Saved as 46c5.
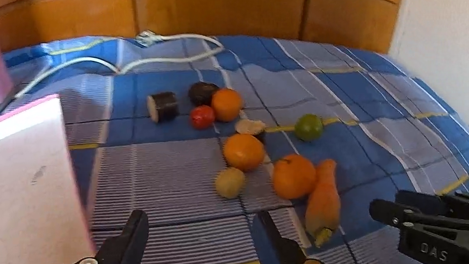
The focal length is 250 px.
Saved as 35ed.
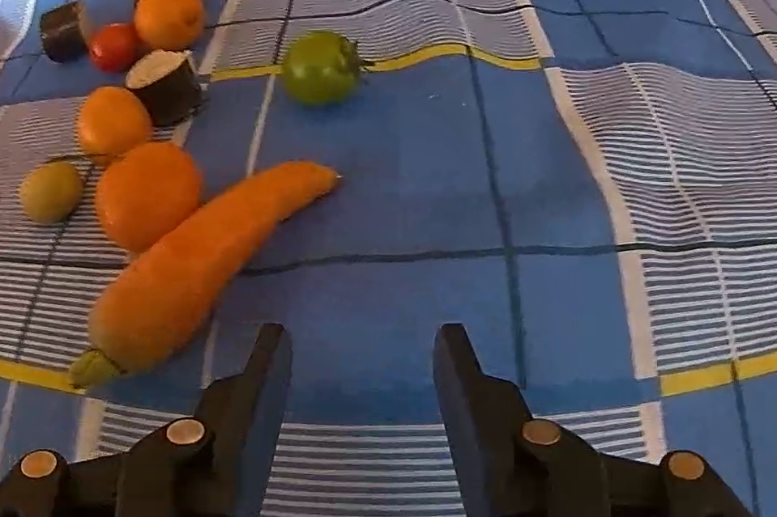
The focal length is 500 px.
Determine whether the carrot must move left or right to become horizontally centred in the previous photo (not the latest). left
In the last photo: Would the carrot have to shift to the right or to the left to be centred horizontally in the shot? right
